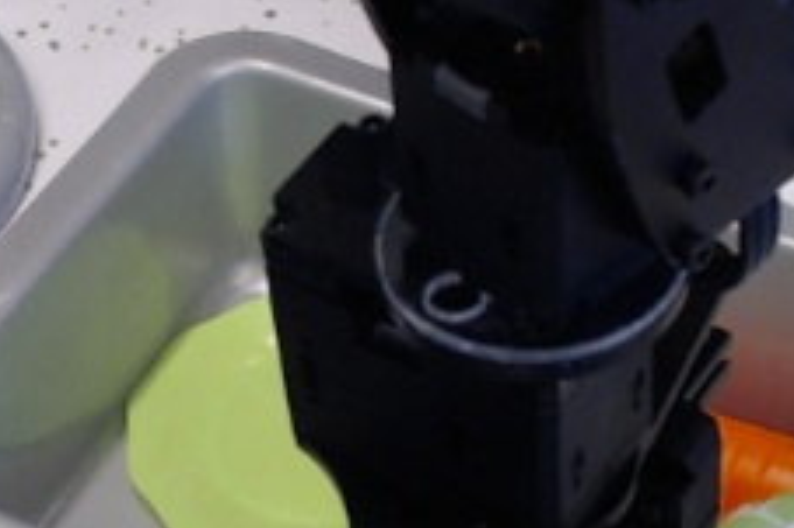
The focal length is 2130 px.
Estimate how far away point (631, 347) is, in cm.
26.2
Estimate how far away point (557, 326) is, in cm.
26.0
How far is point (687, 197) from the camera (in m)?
0.246
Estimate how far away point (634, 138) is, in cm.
23.1
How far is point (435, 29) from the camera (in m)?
0.250
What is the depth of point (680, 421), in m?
0.324
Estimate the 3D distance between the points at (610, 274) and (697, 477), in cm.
7.3
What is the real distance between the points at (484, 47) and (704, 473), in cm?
10.5
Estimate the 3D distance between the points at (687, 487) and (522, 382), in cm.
6.5
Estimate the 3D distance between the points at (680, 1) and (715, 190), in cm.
3.4
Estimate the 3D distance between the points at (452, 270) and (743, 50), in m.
0.051
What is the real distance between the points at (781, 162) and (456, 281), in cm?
4.2
